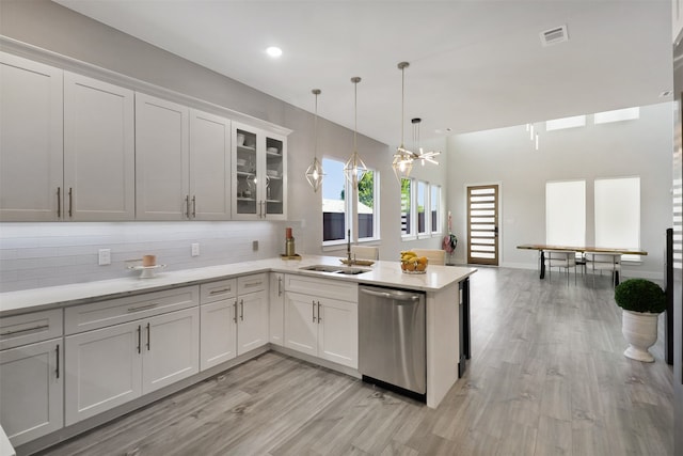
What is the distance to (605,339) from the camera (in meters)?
3.63

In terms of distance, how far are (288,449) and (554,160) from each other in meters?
9.05

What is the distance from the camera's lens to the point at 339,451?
1.93 metres

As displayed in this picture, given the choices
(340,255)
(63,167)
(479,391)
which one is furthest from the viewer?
(340,255)

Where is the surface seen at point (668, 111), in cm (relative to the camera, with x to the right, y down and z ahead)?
(704, -250, 693)

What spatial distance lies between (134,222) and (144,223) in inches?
3.2

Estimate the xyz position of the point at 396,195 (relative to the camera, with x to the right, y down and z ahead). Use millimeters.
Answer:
(1180, -687, 6918)

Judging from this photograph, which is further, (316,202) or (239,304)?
(316,202)

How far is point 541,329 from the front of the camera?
397 centimetres

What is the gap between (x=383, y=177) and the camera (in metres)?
6.56

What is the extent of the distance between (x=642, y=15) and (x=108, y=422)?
16.4ft

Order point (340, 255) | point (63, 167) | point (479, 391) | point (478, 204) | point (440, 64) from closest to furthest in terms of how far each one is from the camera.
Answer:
point (63, 167), point (479, 391), point (440, 64), point (340, 255), point (478, 204)

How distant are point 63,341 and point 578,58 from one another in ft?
15.9

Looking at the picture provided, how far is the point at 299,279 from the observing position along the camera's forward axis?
120 inches

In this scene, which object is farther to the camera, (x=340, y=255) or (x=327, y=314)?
(x=340, y=255)

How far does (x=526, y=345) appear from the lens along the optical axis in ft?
11.4

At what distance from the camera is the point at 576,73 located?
350 cm

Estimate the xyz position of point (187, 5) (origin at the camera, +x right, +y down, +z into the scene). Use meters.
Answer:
(-1.16, -1.66, 2.41)

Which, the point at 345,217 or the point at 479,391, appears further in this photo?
the point at 345,217

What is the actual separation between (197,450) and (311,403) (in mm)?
797

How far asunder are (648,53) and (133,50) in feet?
15.6

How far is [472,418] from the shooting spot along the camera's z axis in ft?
7.33

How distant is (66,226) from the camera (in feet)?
7.78
